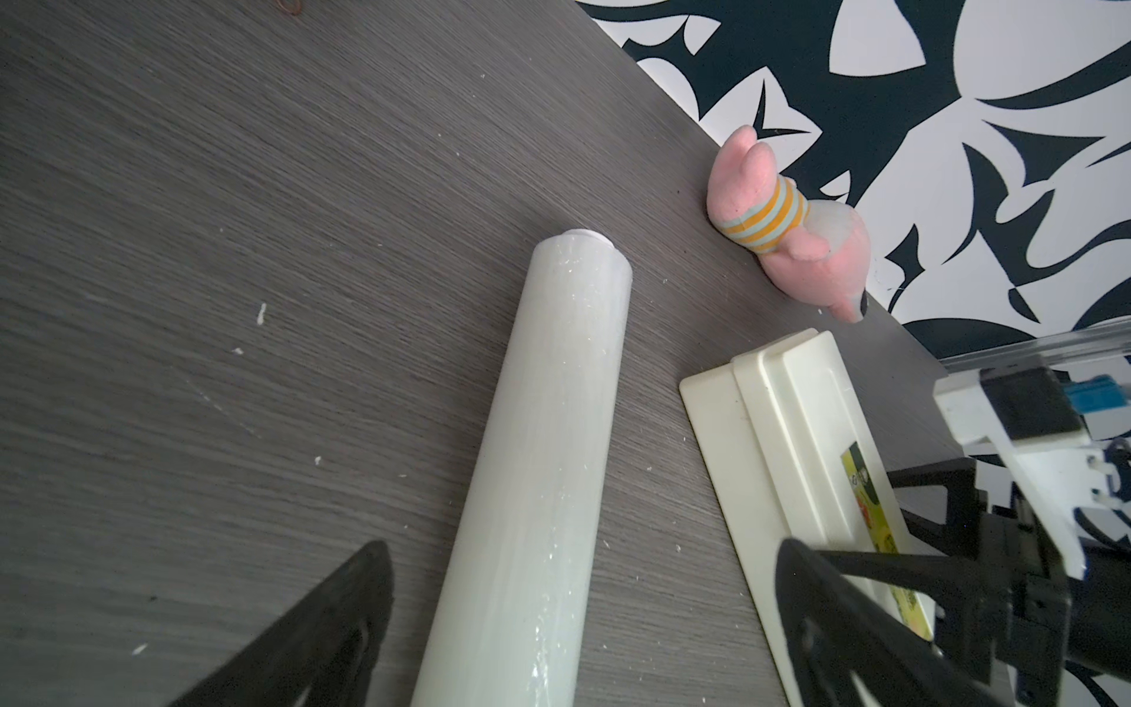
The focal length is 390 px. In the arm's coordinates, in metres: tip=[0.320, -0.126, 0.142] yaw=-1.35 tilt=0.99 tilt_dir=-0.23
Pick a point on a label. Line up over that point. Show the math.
Label: at (909, 605)
Going straight down, the gripper lands at: (455, 542)
Gap right in the picture ≈ 0.278 m
Gap up in the picture ≈ -0.042 m
Picture right, in the arm's axes = (cos(yaw), sin(yaw)) = (cos(-1.35), sin(-1.35)) = (0.219, -0.976)
Picture up, in the arm's axes = (-sin(yaw), cos(yaw)) = (0.976, 0.219)
Move = gap right · picture right + gap up · picture up = 0.278 · (0.219, -0.976) + (-0.042) · (0.976, 0.219) = (0.020, -0.281) m
New position = tip + move = (0.320, -0.126) + (0.020, -0.281) = (0.340, -0.407) m
Distance to move = √(0.020² + (-0.281)²) = 0.282 m
Lined up before moving (within 0.02 m)? 0.282 ≥ 0.02, so no
